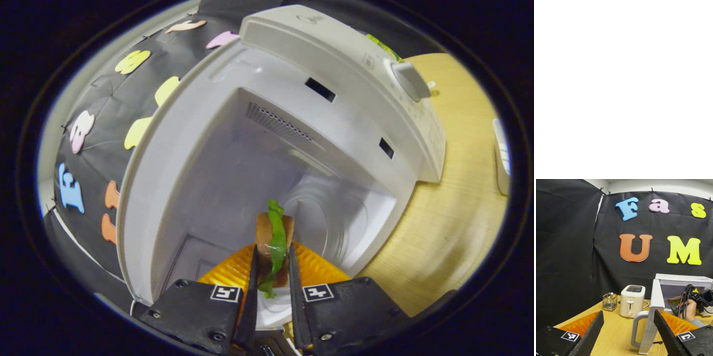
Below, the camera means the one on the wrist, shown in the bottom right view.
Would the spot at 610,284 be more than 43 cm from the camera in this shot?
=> yep
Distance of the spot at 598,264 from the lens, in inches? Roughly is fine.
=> roughly 38 in
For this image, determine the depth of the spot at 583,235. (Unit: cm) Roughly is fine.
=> roughly 83 cm
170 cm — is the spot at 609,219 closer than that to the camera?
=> yep
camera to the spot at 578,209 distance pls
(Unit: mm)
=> roughly 725 mm
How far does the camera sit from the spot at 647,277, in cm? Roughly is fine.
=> roughly 87 cm
